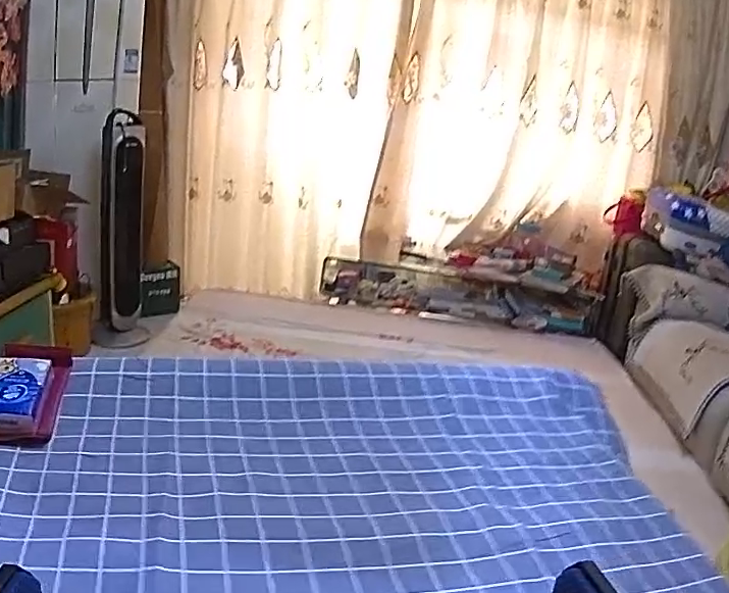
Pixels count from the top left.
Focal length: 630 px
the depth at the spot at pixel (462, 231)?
3.00m
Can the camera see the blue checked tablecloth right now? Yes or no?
Yes
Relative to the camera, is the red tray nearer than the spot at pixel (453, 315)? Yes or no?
Yes
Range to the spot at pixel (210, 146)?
2.90m
